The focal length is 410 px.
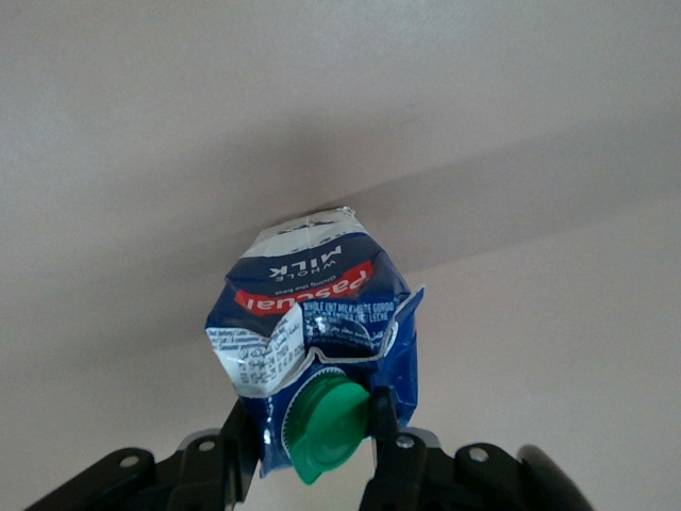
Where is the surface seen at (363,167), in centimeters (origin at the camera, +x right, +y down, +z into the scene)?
(1.6, -6.9, 31.8)

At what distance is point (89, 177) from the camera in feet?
1.064

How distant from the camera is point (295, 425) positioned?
144 mm

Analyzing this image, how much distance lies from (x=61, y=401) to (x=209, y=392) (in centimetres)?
15.7

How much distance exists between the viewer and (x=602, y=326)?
372 mm

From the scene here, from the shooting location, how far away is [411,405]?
169mm

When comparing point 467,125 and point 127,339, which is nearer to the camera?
point 467,125

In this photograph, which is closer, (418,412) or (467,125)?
(467,125)

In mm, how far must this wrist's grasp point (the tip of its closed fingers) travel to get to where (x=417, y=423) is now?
295

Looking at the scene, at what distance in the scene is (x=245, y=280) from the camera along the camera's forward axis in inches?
7.35

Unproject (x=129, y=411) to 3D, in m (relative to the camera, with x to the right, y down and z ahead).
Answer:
(-0.222, 0.160, 0.423)

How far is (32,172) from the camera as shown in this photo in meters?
0.324

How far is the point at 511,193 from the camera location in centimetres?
32.4

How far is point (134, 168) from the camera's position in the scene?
0.321 metres

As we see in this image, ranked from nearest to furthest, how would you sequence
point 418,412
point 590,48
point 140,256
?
point 590,48 → point 140,256 → point 418,412

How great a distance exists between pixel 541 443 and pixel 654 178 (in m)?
0.286

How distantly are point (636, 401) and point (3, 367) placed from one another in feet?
2.065

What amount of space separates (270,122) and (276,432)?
230 millimetres

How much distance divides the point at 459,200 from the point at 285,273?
192mm

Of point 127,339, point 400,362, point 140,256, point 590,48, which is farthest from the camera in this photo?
point 127,339

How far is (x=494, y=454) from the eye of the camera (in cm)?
10.7

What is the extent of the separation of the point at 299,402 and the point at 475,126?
0.803ft

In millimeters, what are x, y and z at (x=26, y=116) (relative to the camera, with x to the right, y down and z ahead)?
(-238, -106, 306)

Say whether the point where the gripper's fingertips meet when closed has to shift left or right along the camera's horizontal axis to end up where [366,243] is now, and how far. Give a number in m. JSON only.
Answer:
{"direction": "right", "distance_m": 0.022}

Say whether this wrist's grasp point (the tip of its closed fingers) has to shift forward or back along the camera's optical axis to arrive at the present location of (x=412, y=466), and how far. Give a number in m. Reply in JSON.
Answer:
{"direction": "back", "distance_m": 0.059}

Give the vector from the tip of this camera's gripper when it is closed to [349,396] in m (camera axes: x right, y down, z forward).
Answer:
(0.013, -0.010, -0.017)

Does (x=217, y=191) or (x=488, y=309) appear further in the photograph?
(x=488, y=309)
